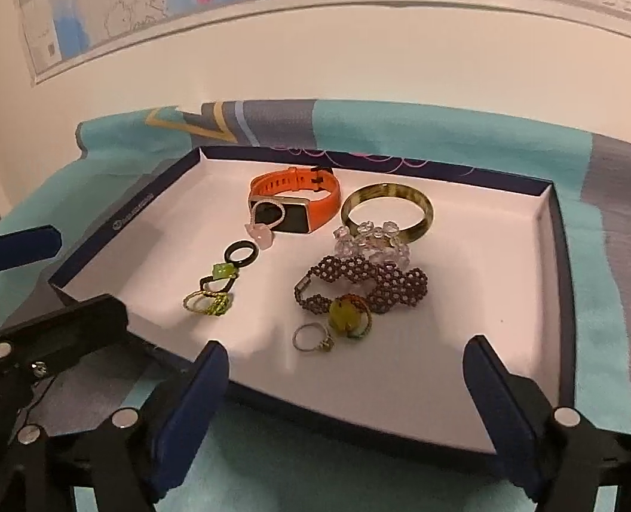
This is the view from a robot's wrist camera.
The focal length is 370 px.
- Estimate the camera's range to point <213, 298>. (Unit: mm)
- 213 millimeters
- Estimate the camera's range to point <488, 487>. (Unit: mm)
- 113 millimeters
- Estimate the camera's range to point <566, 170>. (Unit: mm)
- 252 millimeters
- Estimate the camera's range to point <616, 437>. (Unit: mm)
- 57 millimeters
